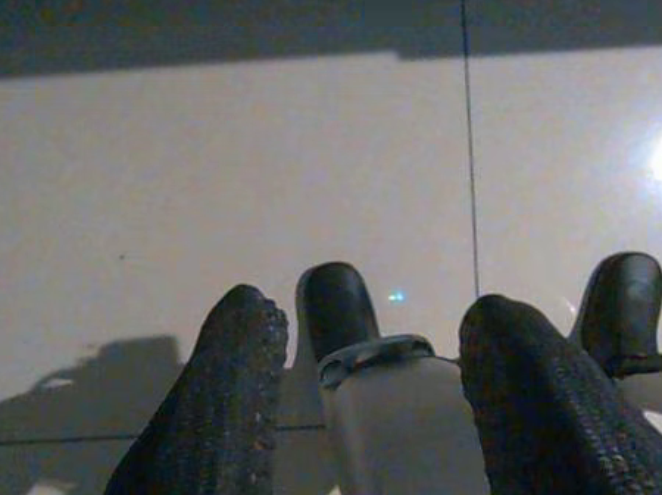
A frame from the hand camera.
Q1. Estimate the real-world distance between the tiled floor seen at (143, 153) and pixel (656, 278). Use cm. Leave out the unit.
A1. 53.1

Q2. Range to pixel (308, 84) in cm? Leave out the unit.
A2. 59.5

Q3. Work out how far the tiled floor seen at (143, 153) is from the camera's viewpoint. Use cm. Leave out the unit.
A3. 60.2

